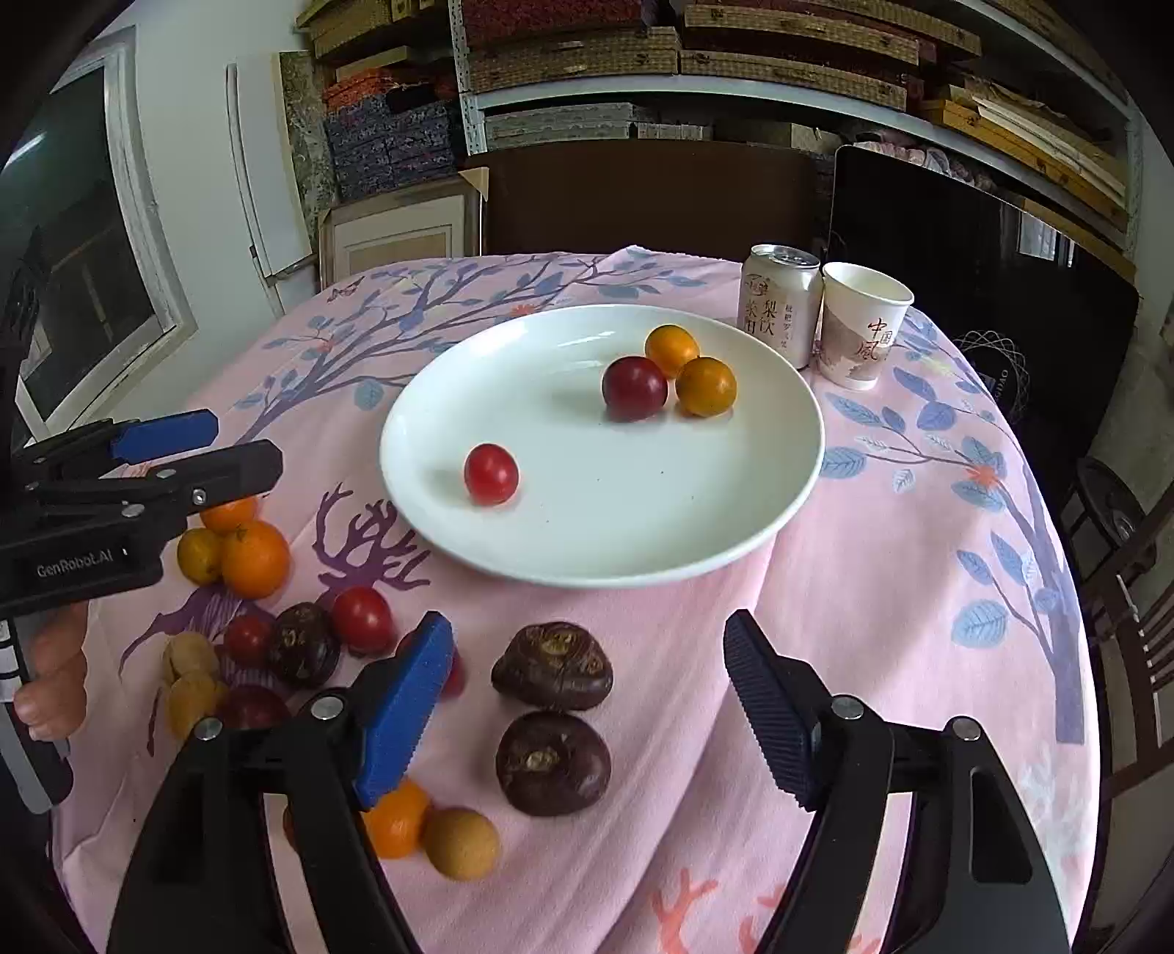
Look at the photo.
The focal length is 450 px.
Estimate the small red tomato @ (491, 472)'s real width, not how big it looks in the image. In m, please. Approximately 0.028m.
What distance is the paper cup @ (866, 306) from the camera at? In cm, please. Approximately 24.2cm.
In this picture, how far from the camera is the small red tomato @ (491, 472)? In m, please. Approximately 0.219m.
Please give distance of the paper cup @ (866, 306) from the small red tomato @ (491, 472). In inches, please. Approximately 10.3in.
